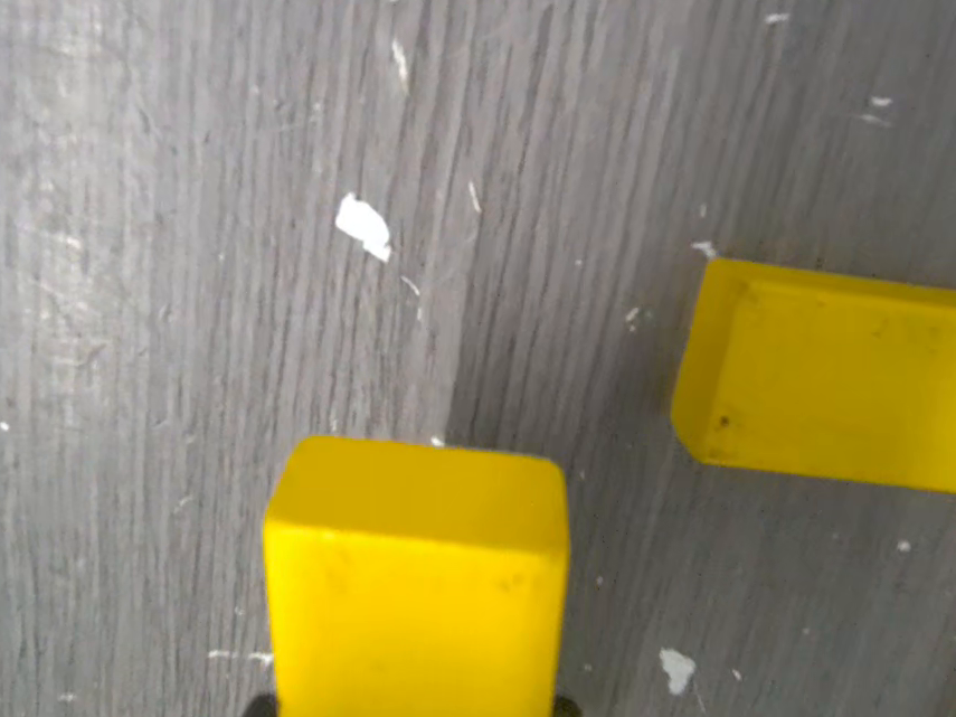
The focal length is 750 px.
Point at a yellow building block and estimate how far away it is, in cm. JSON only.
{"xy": [839, 376], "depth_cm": 11.5}
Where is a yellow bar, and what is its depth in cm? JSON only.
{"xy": [414, 544], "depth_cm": 6.7}
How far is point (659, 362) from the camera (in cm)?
13.0
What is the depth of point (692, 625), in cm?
14.5
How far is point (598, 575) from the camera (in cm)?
14.1
